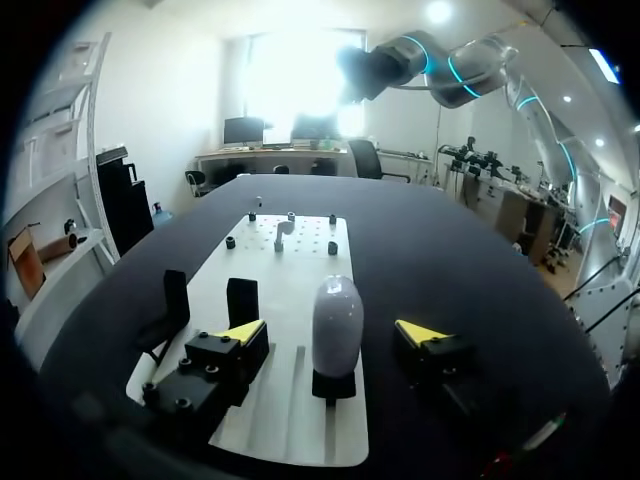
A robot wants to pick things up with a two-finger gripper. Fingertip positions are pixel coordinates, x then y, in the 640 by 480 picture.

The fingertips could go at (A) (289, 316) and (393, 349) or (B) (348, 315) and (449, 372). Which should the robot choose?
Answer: A

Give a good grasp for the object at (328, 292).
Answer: [[289, 348], [379, 349]]

